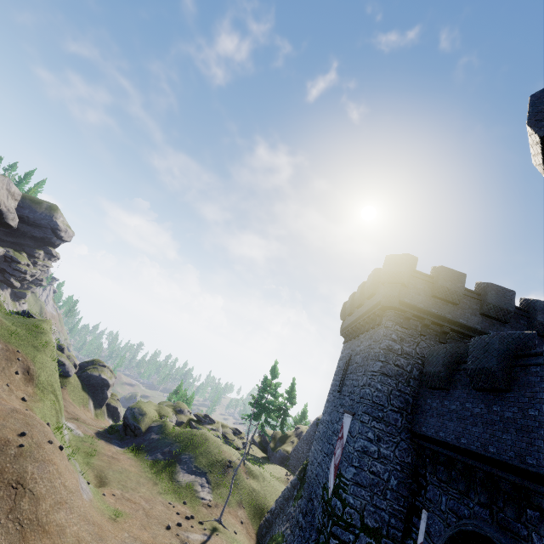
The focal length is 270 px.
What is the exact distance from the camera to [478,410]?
927 centimetres

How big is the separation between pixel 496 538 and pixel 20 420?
1837 cm

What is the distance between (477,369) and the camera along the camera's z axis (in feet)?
30.7

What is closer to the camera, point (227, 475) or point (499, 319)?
point (499, 319)

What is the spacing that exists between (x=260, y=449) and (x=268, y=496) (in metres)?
24.2

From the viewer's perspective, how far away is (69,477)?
40.2 ft

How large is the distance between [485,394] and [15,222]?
270 feet

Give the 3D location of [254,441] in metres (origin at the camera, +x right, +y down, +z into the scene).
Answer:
(-2.96, 28.85, 46.28)

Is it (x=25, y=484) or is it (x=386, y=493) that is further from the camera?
(x=386, y=493)

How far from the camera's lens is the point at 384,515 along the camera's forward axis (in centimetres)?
1168

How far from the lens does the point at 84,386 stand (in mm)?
38062

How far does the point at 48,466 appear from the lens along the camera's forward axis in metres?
11.3

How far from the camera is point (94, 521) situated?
12.0 m

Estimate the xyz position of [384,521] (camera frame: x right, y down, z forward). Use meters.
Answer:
(4.81, 10.65, 11.61)

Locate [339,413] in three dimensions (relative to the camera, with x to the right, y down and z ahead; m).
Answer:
(4.23, 8.85, 17.02)

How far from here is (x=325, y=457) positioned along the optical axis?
16.3 meters

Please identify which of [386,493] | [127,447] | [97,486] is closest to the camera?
[386,493]

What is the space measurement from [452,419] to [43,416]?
69.7ft

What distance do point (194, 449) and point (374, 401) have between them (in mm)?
17674

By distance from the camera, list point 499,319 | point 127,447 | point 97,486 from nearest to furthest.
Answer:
point 499,319
point 97,486
point 127,447

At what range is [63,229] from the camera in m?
72.2

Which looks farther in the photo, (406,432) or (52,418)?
(52,418)

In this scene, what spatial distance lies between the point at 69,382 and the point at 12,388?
78.5 feet
